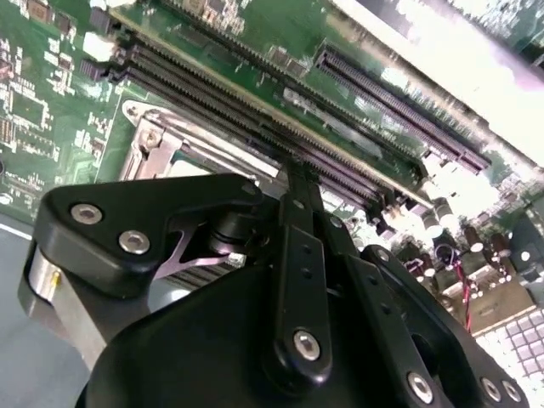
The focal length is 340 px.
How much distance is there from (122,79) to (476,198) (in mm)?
174

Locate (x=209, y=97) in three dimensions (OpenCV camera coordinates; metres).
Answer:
(-0.026, -0.045, 0.144)

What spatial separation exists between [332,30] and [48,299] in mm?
125

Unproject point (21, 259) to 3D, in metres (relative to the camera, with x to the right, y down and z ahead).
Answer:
(-0.152, 0.035, 0.204)

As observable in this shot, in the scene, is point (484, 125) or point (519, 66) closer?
point (519, 66)

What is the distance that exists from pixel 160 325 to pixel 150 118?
0.385ft

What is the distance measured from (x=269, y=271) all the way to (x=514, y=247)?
0.161 metres

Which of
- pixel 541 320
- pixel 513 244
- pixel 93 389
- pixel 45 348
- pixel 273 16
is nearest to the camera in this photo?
pixel 93 389

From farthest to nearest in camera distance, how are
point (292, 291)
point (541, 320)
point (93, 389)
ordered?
point (541, 320) > point (292, 291) > point (93, 389)

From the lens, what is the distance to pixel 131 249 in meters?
0.070

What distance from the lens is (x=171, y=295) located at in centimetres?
23.7

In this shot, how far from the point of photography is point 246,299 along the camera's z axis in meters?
0.076

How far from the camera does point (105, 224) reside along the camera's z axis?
0.238ft

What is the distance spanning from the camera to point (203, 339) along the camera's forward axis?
6.2 cm

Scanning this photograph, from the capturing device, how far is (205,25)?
5.02 inches

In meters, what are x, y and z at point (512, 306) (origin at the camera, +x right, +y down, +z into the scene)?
(0.124, 0.053, 0.171)

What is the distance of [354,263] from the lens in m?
0.096

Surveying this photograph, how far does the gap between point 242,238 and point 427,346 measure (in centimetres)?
6.1

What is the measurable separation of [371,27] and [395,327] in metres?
0.064

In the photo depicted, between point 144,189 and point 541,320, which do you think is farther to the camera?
point 541,320

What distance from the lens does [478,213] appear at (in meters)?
0.174

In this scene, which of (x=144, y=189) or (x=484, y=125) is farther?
(x=484, y=125)

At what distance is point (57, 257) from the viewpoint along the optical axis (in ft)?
0.229
